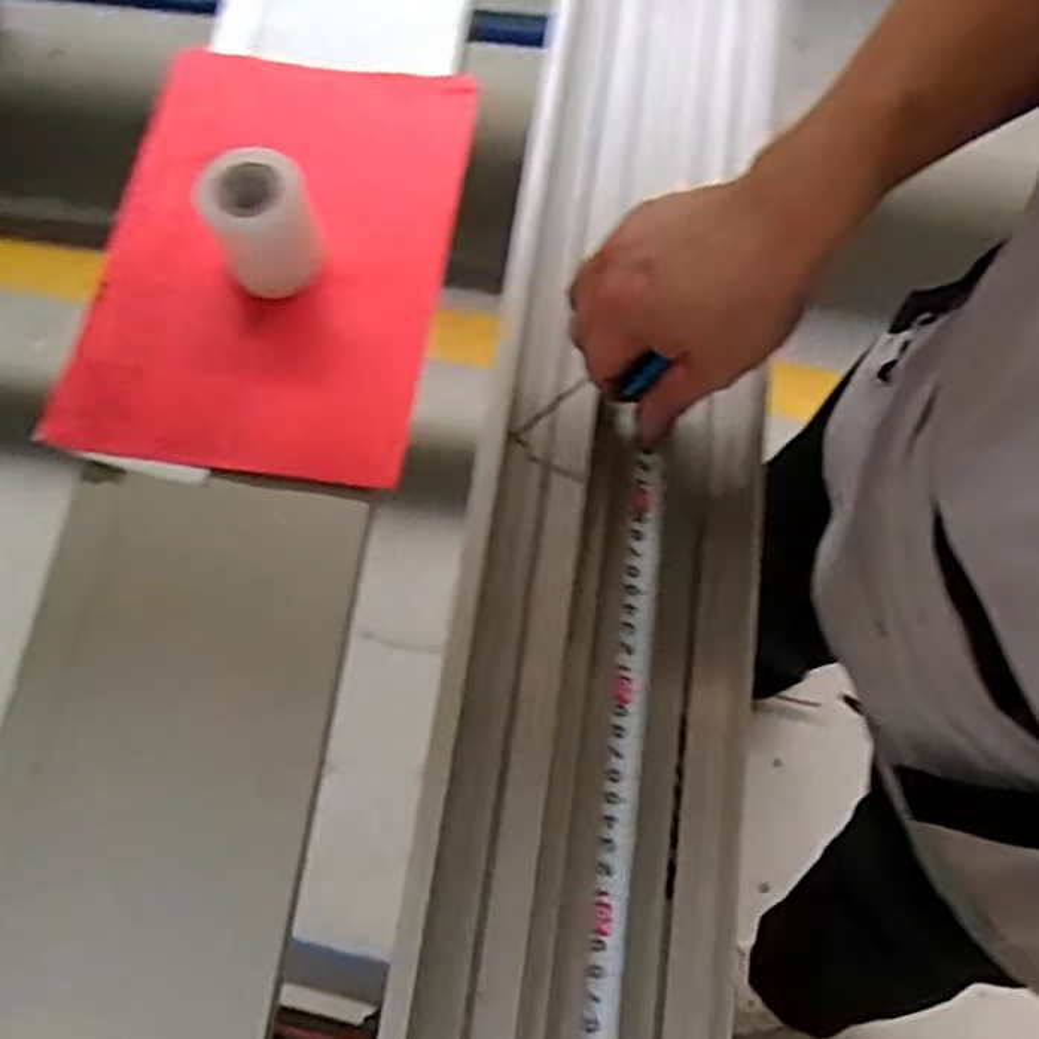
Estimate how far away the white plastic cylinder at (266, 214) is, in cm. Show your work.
Opposite edges: (226, 151), (301, 291)
True span ≈ 9.2 cm
Span in pixels = sqrt((301 - 226)^2 + (291 - 151)^2) = 159 px
Focal length ≈ 920 px
Depth = focal length * true span / span in pixels = 920 * 9.2 / 159 = 53.2 cm
